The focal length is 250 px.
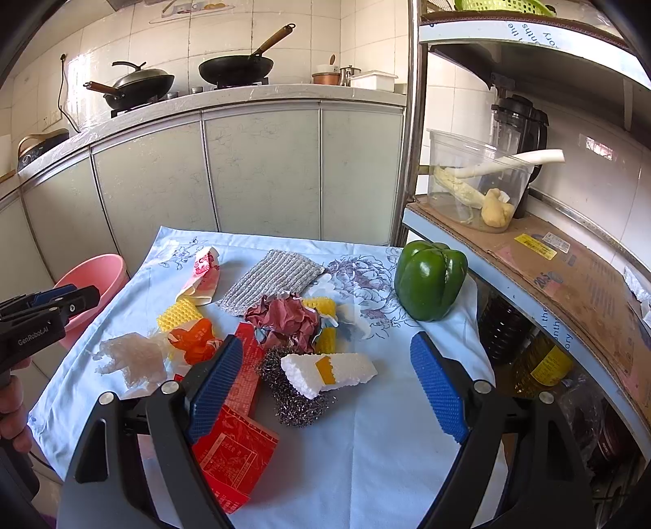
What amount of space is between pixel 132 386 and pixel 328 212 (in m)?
0.908

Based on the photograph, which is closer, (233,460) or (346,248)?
(233,460)

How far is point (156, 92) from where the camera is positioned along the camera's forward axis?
2.034 ft

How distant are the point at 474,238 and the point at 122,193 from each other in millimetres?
950

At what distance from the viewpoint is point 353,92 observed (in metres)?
0.726

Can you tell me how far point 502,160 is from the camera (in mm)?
348

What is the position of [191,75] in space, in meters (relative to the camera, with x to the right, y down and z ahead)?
(-0.668, -0.961, 0.825)

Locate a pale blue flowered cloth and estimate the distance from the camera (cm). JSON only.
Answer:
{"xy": [366, 448], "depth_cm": 16.4}

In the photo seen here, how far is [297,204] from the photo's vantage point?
90.1 centimetres

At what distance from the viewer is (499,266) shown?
32.2cm

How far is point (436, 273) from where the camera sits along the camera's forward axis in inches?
9.42

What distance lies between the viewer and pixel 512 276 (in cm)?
30.3

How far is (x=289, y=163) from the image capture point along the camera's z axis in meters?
0.802

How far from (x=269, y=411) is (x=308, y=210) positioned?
2.695 feet

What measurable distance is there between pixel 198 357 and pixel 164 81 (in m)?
1.056

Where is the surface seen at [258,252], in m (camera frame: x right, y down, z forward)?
(-0.105, -0.025, 0.377)

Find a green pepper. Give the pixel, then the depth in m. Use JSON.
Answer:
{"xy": [429, 285], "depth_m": 0.244}

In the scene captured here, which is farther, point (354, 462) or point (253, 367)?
point (253, 367)

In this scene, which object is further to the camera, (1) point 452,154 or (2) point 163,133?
(2) point 163,133
